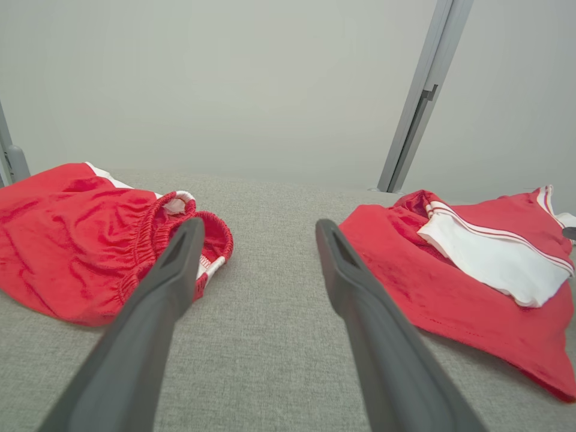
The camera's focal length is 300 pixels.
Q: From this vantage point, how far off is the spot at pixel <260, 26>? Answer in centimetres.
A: 58.2 centimetres
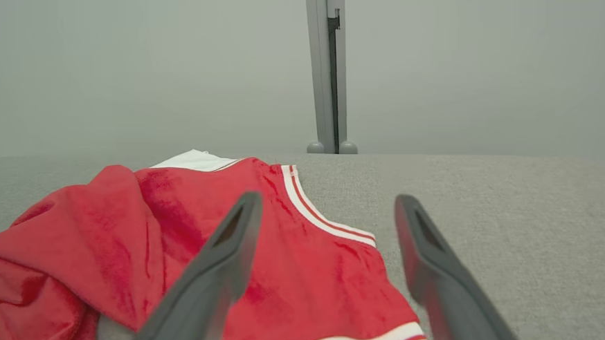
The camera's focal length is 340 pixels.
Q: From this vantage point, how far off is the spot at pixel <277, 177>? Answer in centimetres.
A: 35.9 centimetres
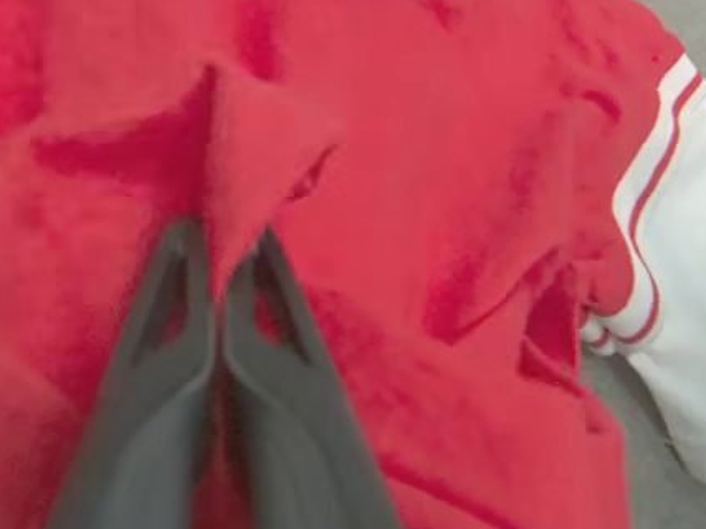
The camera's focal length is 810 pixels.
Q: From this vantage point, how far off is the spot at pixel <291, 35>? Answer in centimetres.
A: 19.2 centimetres
